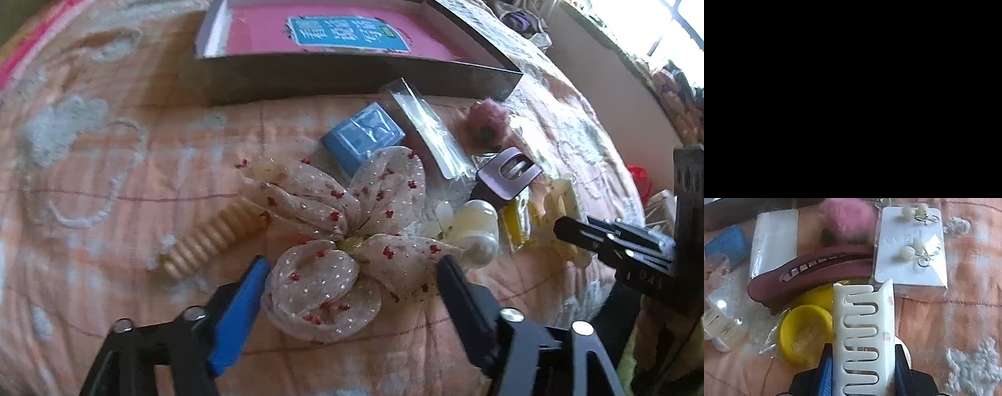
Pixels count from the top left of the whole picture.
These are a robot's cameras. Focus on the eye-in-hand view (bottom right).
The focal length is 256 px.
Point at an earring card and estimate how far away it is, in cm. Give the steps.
Position in the image: (913, 246)
Edges: (875, 242), (944, 246)
Size in the image = sqrt((944 - 875)**2 + (246 - 242)**2) = 69 px
Physical size ~ 4.1 cm
Depth = focal length * physical size / size in the image = 256 * 4.1 / 69 = 15.2 cm
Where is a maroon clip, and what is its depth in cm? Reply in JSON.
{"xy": [815, 271], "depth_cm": 15.4}
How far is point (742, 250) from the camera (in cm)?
20.7
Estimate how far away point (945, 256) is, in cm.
15.2
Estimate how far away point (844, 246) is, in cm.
16.3
